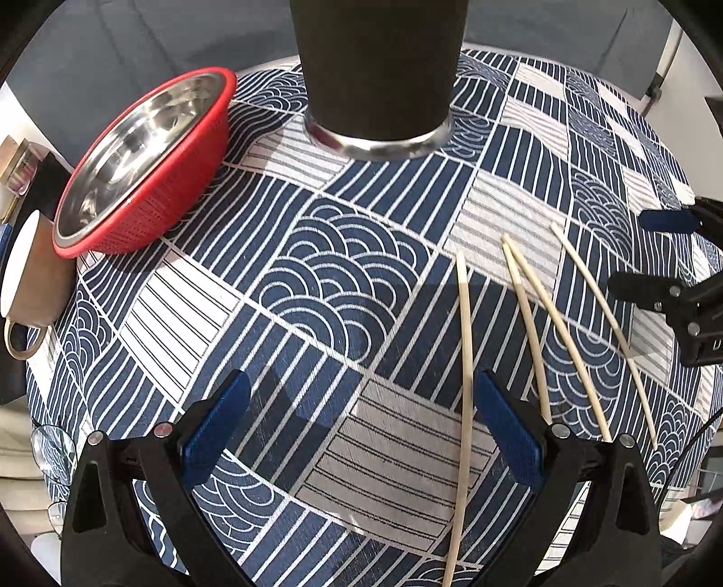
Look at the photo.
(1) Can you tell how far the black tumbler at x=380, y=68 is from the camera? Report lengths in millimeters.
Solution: Roughly 111 millimeters.
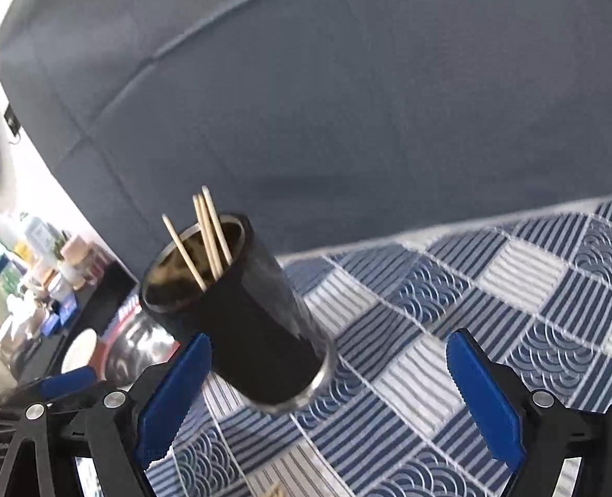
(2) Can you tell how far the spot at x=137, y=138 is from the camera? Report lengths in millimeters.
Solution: Roughly 365 millimeters.
